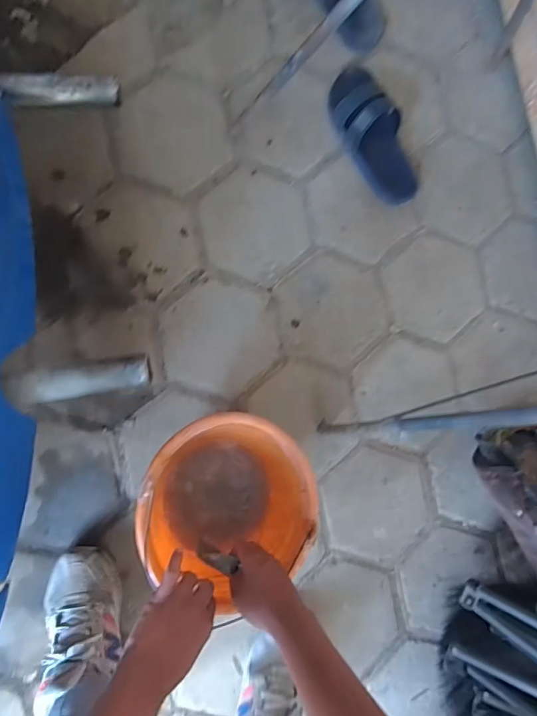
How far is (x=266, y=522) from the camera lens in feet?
2.219

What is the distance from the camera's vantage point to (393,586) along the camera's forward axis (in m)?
0.777

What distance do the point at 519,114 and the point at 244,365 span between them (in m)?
0.744

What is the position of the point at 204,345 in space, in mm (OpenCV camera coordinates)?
(-109, -22, 738)

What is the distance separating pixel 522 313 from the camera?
33.53 inches

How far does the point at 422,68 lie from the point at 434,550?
91.3 cm

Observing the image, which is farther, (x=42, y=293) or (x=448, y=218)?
(x=448, y=218)

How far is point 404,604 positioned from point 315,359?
466 millimetres

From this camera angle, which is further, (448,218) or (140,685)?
(448,218)

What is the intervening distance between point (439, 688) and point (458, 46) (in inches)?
47.65

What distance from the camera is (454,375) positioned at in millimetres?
812

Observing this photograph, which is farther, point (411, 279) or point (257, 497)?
point (411, 279)

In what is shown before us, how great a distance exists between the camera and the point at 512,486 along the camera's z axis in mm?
669

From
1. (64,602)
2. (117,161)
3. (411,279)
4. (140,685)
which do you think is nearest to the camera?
(140,685)

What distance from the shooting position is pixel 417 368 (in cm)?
79.7

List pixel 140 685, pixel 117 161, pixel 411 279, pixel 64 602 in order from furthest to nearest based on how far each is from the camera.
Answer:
pixel 411 279, pixel 117 161, pixel 64 602, pixel 140 685

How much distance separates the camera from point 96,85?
50.2 cm

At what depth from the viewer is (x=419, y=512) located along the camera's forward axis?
785 mm

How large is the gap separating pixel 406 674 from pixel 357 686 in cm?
51.3

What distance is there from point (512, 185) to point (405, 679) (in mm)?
952

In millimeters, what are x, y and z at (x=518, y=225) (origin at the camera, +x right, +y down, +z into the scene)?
(482, -256, 841)

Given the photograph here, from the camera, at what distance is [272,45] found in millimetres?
811

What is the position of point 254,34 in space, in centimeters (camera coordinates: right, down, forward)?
(-2.6, -59.4, 80.1)
